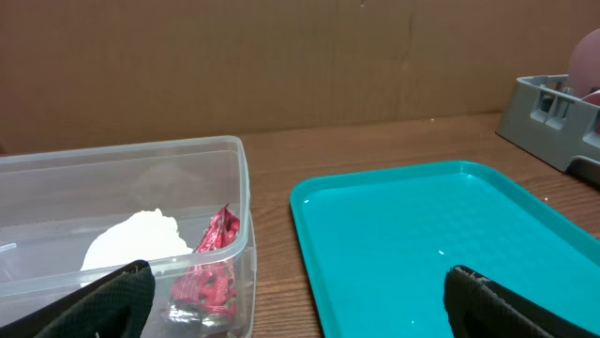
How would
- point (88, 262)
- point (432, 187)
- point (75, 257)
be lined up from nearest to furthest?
1. point (88, 262)
2. point (75, 257)
3. point (432, 187)

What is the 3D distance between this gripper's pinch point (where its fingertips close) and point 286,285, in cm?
21.2

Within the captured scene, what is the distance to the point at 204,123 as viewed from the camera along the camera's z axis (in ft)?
1.93

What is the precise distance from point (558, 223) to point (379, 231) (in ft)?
0.66

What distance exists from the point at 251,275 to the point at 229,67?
0.39 meters

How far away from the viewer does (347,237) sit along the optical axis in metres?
0.34

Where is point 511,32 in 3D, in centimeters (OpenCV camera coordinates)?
(41.3, -27.0, 59.2)

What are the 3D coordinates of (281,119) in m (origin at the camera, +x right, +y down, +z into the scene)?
(-0.038, -0.100, 0.608)

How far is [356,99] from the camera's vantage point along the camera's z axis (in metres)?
0.61

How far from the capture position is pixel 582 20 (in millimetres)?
605

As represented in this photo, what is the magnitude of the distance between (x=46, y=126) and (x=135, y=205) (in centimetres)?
35.0

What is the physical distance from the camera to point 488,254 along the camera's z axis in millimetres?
315

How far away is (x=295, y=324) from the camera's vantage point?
25.8 cm

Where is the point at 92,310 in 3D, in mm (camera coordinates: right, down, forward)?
(-47, 31, 68)

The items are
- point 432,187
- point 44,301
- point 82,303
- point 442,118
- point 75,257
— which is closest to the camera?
point 82,303

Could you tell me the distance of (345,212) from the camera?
1.259 feet

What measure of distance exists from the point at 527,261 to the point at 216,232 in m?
0.32

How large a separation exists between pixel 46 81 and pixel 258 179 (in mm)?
407

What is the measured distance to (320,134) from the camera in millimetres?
596

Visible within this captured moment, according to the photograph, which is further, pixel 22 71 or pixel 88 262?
pixel 22 71

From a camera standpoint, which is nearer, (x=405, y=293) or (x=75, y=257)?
(x=405, y=293)

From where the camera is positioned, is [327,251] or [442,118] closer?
[327,251]

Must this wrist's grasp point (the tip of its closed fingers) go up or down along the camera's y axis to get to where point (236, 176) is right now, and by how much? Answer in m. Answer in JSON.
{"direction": "up", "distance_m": 0.026}

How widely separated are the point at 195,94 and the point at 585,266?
23.27 inches

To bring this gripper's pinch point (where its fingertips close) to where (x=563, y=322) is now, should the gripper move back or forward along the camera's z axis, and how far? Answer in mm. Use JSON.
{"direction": "back", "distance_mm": 34}

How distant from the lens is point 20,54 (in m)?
0.49

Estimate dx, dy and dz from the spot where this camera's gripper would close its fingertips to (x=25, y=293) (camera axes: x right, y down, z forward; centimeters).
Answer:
(-15.4, 3.6, 7.5)
